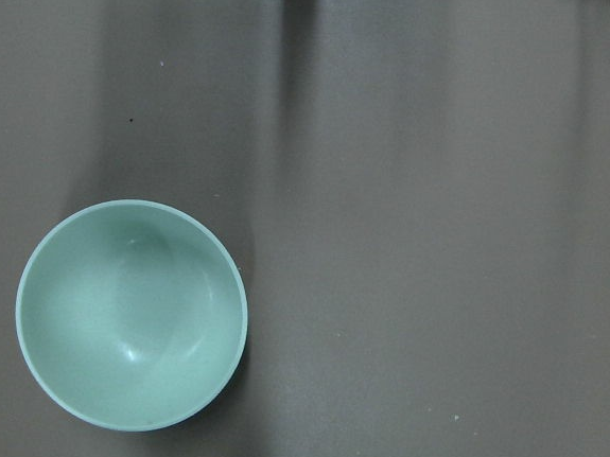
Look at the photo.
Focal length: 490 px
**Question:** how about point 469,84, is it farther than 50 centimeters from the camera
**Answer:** No

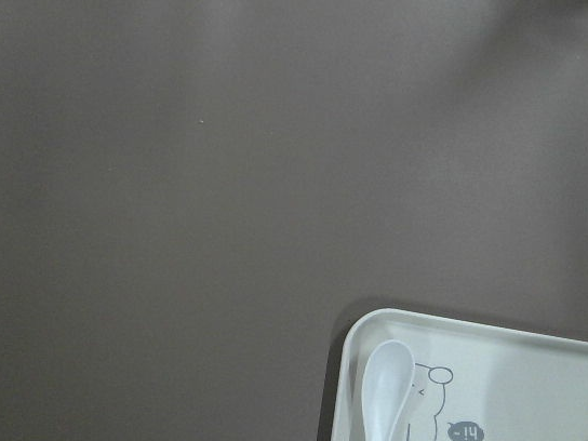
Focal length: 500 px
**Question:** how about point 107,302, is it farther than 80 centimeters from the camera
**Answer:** No

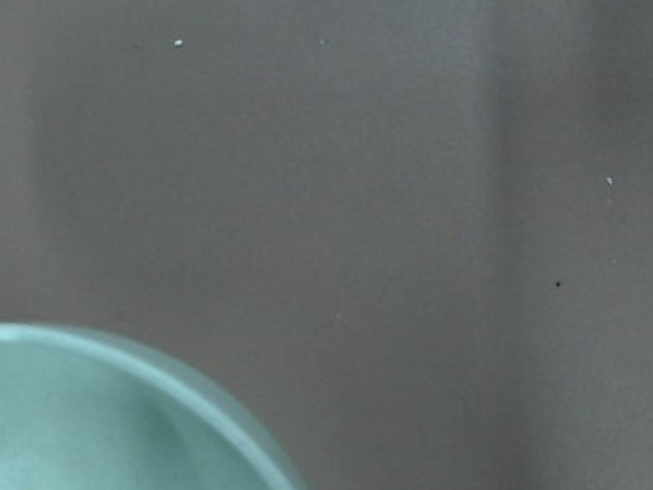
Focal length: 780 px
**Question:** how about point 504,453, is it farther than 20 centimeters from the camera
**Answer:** Yes

